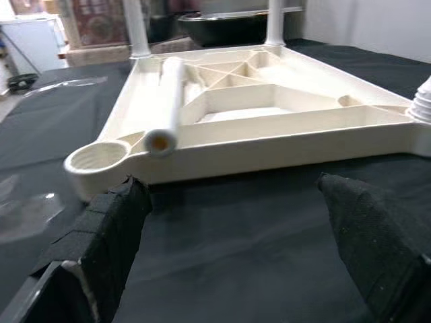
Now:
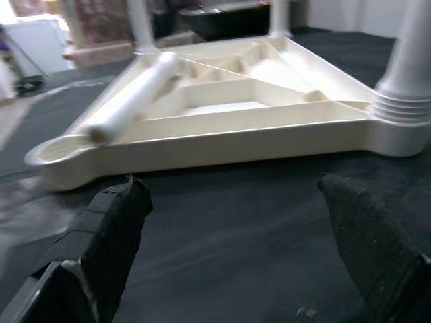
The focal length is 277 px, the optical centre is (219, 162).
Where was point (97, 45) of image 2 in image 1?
[93, 46]
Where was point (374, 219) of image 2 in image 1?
on the gripper
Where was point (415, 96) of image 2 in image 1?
out of view
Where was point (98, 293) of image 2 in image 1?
on the gripper
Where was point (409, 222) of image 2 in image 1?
on the gripper
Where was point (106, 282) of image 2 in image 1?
on the gripper
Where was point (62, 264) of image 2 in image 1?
on the gripper
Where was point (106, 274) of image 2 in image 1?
on the gripper
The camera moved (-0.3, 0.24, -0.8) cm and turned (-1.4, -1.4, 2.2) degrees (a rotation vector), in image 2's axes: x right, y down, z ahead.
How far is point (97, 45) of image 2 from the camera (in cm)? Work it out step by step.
Match in image 1: (93, 46)
Lens distortion: small
With the camera's turn undone = (93, 46) rotated by (1.4, 1.4, -2.2) degrees = (95, 44)
Shift in x = 95 − 97 = -2 px, too small to triangulate
Depth ≈ 104.6 cm
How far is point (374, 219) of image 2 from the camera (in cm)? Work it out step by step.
Match in image 1: it moves with the camera, so can't triangulate
Depth ≈ 7.2 cm
